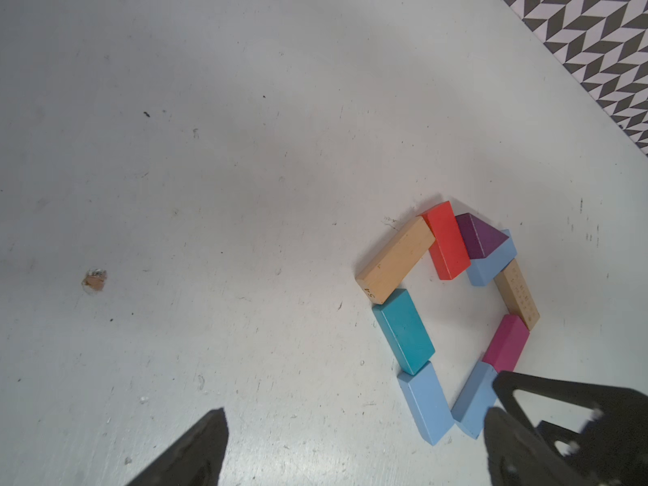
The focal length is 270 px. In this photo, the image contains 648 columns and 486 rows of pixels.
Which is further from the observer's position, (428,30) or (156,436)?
(428,30)

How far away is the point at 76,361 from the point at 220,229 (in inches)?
3.80

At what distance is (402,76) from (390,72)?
0.01 m

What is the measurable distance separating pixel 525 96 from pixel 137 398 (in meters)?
0.48

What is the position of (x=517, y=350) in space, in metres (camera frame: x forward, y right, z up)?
(0.276, 0.202, -0.105)

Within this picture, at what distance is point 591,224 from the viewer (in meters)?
0.39

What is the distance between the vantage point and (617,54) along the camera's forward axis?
357 millimetres

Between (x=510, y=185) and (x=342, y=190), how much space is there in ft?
0.76

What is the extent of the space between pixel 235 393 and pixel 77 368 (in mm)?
84

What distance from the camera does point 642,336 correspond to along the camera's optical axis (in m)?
0.43

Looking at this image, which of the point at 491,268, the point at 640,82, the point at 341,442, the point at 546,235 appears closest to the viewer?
the point at 341,442

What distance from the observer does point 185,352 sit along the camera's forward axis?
0.16m

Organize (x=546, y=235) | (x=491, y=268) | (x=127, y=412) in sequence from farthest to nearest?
(x=546, y=235) > (x=491, y=268) > (x=127, y=412)

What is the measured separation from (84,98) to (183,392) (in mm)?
164

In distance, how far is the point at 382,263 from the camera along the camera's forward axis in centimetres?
21.4

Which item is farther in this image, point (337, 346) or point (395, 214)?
point (395, 214)

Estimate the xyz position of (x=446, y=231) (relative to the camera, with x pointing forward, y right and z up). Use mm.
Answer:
(243, 111, 9)

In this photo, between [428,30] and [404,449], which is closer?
[404,449]

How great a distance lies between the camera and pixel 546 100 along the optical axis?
0.36 meters

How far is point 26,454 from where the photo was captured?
13.2 cm

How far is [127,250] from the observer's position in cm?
15.5

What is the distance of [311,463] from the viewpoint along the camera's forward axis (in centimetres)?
19.0

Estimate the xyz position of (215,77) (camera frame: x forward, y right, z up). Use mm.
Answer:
(184, -71, 102)
